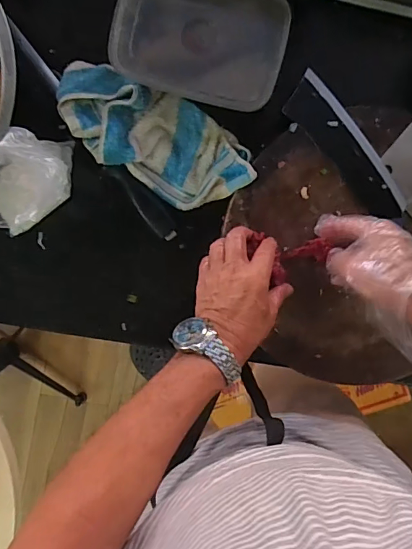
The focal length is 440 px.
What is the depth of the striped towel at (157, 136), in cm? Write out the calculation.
Endpoints: (63, 72), (252, 182)
Actual span ≈ 25.9 cm
Span in the image = sqrt((252 - 63)^2 + (182 - 72)^2) = 219 px
Distance from the camera = focal length * actual span / span in the image = 440 * 25.9 / 219 = 52.0 cm
